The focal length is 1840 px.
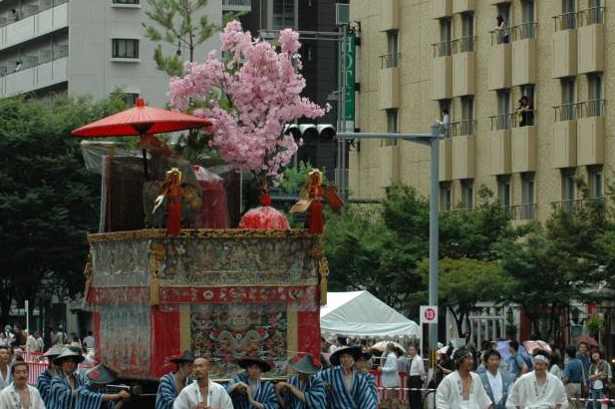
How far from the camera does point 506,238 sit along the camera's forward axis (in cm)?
5234

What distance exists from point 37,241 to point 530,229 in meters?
18.3

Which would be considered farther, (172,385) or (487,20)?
(487,20)

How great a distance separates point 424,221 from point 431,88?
10.7m

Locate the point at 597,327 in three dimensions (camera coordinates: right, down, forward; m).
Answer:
(8.12, 3.45, 51.44)

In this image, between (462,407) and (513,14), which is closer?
(462,407)

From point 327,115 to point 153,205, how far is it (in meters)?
53.0

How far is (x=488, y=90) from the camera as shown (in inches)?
2408

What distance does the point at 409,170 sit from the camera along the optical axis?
65821 mm

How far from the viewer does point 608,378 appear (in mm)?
36907

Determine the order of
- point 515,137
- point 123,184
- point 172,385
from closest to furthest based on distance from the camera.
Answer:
point 172,385 < point 123,184 < point 515,137

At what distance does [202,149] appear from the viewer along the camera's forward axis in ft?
75.9

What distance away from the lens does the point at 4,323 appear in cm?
6633

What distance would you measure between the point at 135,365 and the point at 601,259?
25.1 metres

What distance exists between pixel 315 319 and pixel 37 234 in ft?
134

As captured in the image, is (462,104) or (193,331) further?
(462,104)

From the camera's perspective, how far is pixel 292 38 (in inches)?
858

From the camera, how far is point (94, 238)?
2352 centimetres

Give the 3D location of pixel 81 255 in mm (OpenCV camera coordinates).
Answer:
(-7652, 1736, 62353)

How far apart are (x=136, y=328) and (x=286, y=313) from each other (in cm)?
182

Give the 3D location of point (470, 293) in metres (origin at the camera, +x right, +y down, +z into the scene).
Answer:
(4.39, 2.39, 49.33)

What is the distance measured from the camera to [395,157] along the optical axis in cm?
6657

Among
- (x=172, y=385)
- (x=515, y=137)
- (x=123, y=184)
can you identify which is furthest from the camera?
(x=515, y=137)
